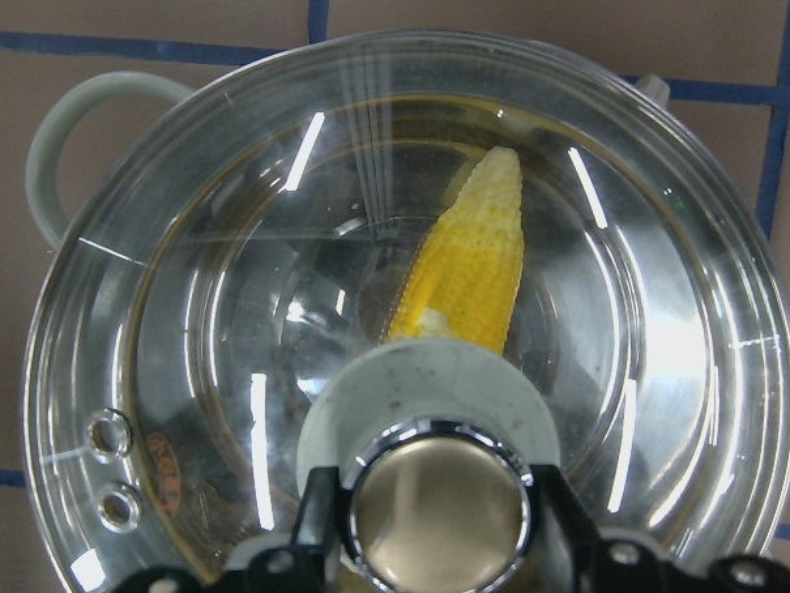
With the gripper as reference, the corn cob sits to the right.
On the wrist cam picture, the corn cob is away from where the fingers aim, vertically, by 4.9 centimeters up.
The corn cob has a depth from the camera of 23.6 centimeters.
